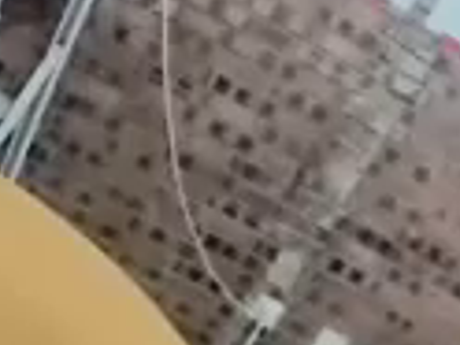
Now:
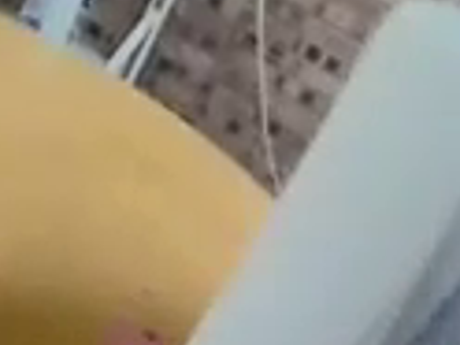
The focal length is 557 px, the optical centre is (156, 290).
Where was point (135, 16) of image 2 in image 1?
[38, 53]
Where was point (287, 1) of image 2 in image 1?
[194, 32]
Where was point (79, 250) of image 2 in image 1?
out of view
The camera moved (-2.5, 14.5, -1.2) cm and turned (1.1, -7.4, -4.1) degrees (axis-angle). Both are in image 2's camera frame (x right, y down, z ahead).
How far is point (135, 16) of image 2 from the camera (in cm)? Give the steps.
In image 1: (38, 53)
Lens distortion: too large to triangulate
Estimated depth ≈ 151.1 cm
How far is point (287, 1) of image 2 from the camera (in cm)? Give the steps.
In image 1: (194, 32)
Lens distortion: too large to triangulate
Estimated depth ≈ 140.2 cm
